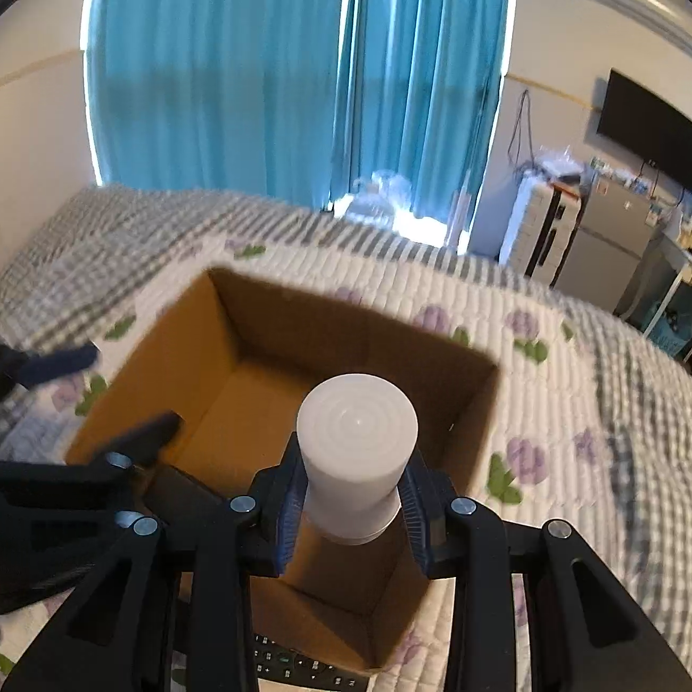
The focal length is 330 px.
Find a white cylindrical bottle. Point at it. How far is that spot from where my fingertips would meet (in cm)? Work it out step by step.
Where the fingertips would meet: pixel (355, 448), depth ≈ 12.9 cm
White cylindrical bottle: pixel (355, 457), depth ≈ 8.9 cm
Ahead = object depth − fingertip depth = 8.9 − 12.9 = -4.0 cm
Right of the fingertips ≈ 0.0 cm
Down from the fingertips ≈ -0.9 cm
Distance = √(ahead² + right² + down²) = √((-4.0)² + 0.0² + (-0.9)²) = 4.1 cm
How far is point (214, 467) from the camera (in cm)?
24.7
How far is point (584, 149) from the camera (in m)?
1.178
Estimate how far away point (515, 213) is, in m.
1.478
